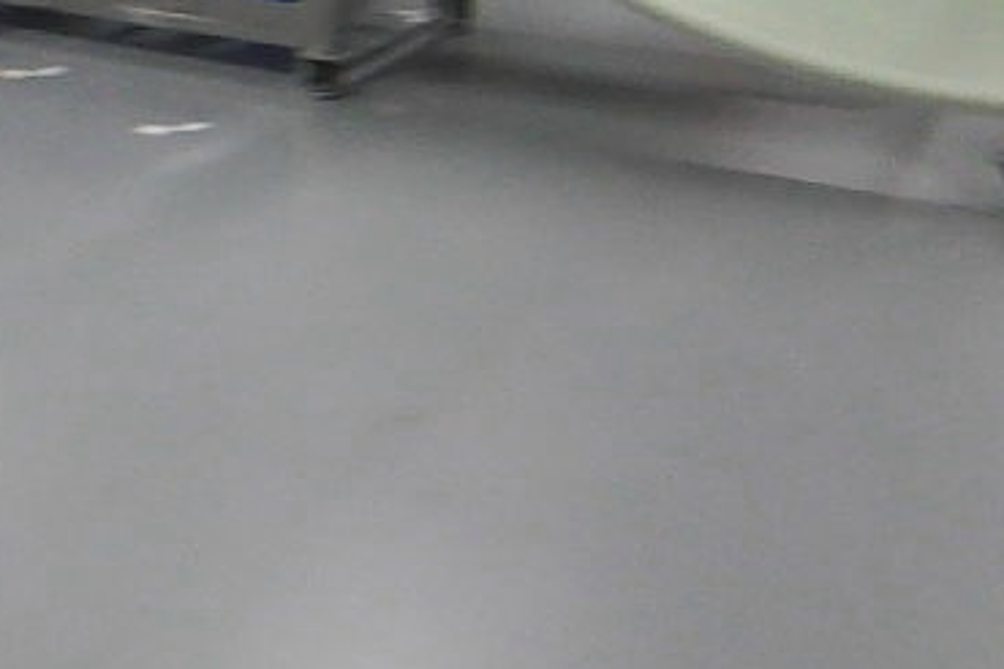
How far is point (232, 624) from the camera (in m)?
1.455
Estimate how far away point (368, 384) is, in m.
1.909
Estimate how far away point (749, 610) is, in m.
1.451
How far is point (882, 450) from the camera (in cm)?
172.3
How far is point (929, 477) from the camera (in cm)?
166.1
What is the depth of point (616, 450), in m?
1.750
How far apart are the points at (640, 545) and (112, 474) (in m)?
0.655
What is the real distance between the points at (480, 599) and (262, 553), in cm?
26.2
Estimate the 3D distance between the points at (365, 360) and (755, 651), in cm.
73.5
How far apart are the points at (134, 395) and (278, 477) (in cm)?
28.6
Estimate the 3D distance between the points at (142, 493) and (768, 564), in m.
0.748
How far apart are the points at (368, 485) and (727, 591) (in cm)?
44.3
